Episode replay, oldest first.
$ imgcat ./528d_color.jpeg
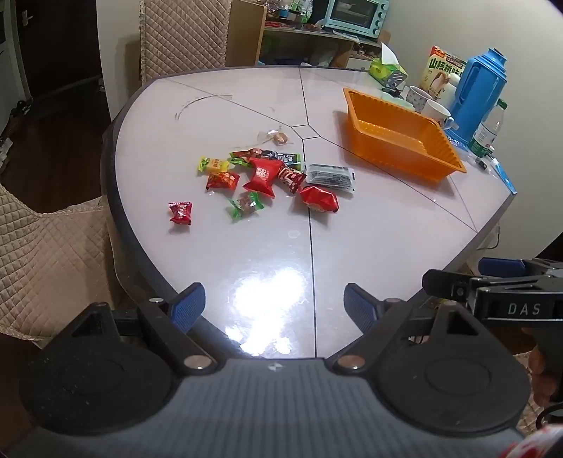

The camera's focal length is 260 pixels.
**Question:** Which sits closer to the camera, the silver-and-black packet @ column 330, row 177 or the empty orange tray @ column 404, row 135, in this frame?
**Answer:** That would be the silver-and-black packet.

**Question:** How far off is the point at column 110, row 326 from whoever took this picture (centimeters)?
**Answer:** The point at column 110, row 326 sits about 7.0 centimeters away.

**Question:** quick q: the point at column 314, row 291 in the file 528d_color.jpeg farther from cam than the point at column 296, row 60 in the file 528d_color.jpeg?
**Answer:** No.

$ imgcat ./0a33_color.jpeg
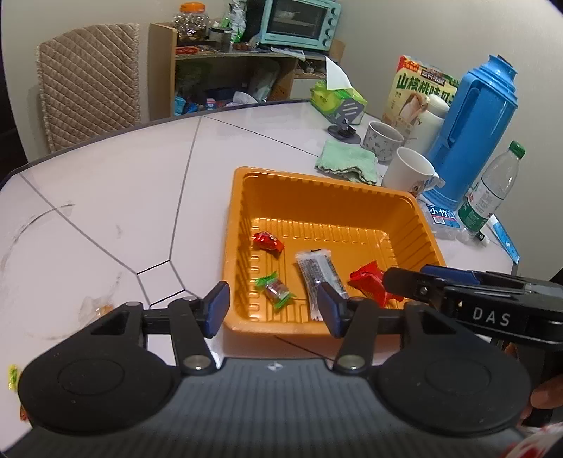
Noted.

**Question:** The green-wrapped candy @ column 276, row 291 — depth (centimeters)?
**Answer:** 27.7 centimeters from the camera.

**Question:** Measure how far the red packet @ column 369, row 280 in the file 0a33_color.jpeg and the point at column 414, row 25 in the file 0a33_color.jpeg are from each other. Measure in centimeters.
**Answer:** ~116.3 centimeters

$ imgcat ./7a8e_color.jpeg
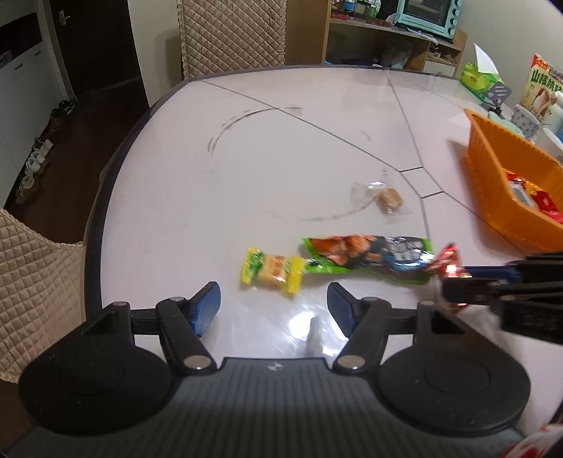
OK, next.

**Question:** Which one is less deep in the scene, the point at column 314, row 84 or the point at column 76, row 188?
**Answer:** The point at column 314, row 84, it seems.

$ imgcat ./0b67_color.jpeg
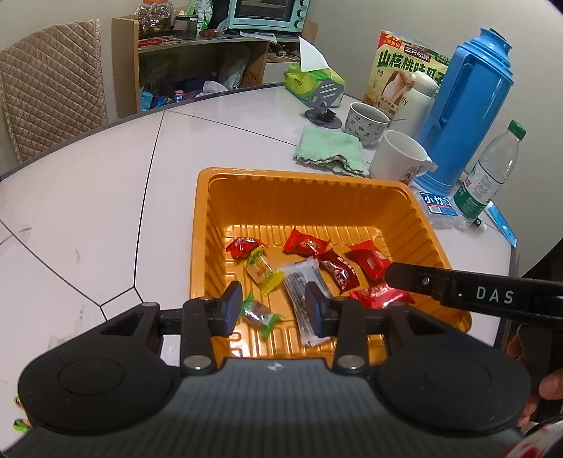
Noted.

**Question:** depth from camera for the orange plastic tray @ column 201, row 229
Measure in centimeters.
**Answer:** Its depth is about 22.1 centimeters.

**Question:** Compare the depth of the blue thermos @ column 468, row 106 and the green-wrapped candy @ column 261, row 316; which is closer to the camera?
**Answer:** The green-wrapped candy is closest.

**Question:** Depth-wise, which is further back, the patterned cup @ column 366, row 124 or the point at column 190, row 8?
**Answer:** The farther one is the point at column 190, row 8.

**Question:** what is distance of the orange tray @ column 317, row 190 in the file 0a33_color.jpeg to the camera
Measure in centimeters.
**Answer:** The camera is 34.8 centimeters from the orange tray @ column 317, row 190 in the file 0a33_color.jpeg.

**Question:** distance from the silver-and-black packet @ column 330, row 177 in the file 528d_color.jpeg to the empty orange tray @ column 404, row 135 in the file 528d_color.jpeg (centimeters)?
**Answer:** Straight line: 35.0 centimeters.

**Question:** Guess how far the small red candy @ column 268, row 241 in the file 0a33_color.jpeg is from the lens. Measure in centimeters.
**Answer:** 32.0 centimeters or so.

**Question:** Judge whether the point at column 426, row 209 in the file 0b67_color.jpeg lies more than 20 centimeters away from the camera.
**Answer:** Yes.

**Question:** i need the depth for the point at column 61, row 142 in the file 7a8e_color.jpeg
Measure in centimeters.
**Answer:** Maybe 154.2 centimeters.

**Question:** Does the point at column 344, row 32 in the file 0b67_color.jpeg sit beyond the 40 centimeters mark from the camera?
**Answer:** Yes.

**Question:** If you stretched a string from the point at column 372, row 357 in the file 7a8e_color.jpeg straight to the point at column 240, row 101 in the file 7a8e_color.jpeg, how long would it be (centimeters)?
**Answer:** That's roughly 39.6 centimeters.

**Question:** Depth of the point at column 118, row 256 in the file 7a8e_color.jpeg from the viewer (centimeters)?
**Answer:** Roughly 21.2 centimeters from the viewpoint.

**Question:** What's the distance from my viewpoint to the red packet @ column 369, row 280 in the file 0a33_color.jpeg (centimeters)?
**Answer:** The depth is 29.9 centimeters.

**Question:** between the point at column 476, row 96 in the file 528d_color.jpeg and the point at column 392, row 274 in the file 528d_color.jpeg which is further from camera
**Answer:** The point at column 476, row 96 in the file 528d_color.jpeg, by depth.

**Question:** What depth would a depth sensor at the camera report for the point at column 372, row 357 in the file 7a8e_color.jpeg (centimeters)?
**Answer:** About 6.1 centimeters.

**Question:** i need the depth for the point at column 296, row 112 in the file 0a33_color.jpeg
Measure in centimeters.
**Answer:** Roughly 64.7 centimeters.

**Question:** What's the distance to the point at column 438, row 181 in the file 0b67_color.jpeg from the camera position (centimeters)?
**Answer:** That's 43.9 centimeters.

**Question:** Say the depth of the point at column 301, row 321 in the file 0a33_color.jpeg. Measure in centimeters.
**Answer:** It's roughly 27.3 centimeters from the lens.

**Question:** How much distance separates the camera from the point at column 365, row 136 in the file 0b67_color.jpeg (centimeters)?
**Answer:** It's about 47.8 centimeters away.

